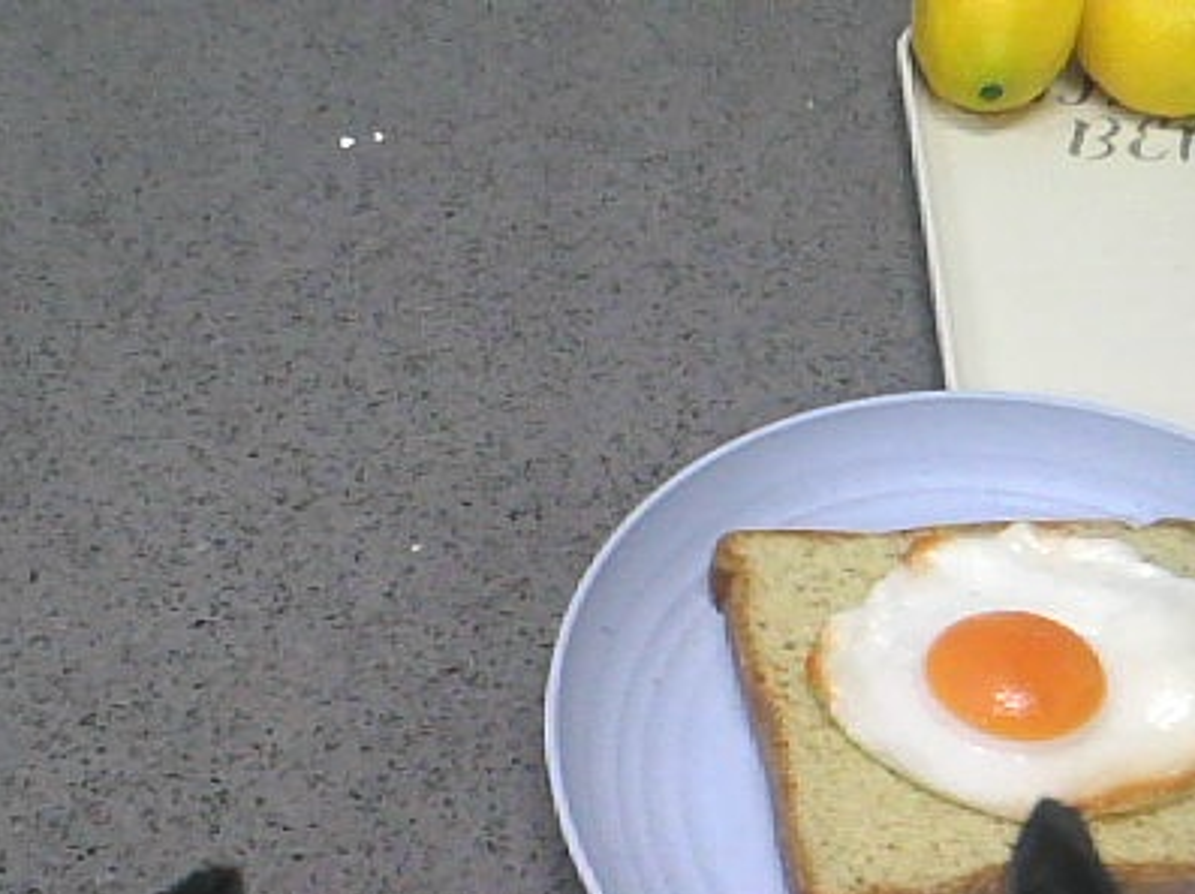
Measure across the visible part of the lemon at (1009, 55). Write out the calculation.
Actual span ~ 5.3 cm
Edges: (916, 55), (1067, 55)
Span in pixels = 1067 - 916 = 151 px
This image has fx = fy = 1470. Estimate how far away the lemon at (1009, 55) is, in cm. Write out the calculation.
Distance from the camera = focal length * actual span / span in pixels = 1470 * 5.3 / 151 = 51.6 cm
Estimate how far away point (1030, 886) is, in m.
0.114
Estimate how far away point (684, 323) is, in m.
0.477
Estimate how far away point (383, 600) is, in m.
0.395
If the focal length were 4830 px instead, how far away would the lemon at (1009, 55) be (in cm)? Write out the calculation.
Distance from the camera = focal length * actual span / span in pixels = 4830 * 5.3 / 151 = 169.5 cm
